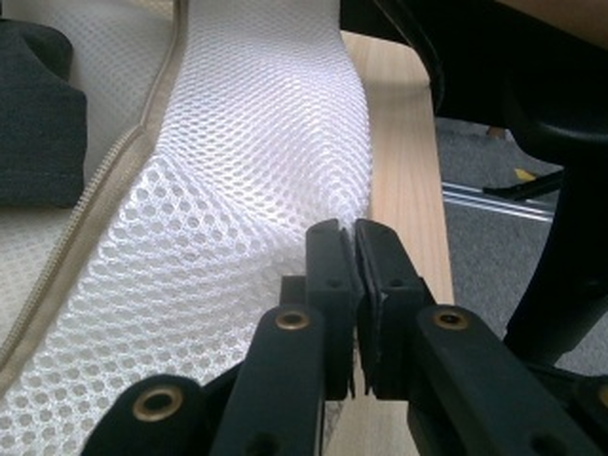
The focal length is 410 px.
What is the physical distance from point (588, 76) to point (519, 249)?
96.5 cm

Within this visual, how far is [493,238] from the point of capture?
1.092 meters

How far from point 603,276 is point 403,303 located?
290 millimetres

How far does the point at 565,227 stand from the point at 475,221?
0.896 meters

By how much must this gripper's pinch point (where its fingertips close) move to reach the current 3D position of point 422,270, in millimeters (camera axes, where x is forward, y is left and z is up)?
(63, -40, -11)

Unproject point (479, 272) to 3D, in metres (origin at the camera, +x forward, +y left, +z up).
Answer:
(1.016, -0.436, -0.111)

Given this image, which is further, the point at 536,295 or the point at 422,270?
the point at 536,295

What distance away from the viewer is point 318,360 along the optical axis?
63mm

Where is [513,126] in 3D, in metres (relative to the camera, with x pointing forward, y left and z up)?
(0.214, -0.110, 0.053)

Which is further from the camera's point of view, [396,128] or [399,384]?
[396,128]

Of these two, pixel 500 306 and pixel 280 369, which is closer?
pixel 280 369

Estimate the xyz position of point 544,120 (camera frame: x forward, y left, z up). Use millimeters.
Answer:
(200, -118, 53)

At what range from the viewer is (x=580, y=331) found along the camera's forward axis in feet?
1.116

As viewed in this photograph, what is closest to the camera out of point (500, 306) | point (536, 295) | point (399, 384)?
point (399, 384)

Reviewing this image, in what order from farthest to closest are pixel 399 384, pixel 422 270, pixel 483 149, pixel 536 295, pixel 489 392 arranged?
pixel 483 149 > pixel 536 295 > pixel 422 270 > pixel 399 384 > pixel 489 392

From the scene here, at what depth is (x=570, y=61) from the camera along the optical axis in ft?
0.767

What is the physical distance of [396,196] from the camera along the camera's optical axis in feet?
0.669

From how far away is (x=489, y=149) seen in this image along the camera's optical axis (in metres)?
1.355

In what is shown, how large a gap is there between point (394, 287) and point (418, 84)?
0.757 feet

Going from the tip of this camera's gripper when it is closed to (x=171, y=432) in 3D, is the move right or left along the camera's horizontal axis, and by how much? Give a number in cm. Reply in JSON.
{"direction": "left", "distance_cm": 2.7}

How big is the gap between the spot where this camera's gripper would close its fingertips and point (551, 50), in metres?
0.223

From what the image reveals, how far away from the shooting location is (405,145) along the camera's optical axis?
23.1 cm

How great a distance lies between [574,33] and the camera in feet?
0.729

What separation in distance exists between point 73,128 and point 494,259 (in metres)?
1.047

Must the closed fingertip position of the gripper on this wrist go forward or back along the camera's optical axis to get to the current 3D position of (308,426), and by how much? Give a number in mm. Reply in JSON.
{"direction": "back", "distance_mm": 62}

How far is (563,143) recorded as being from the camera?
194 millimetres

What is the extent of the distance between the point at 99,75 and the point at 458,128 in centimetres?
137.6
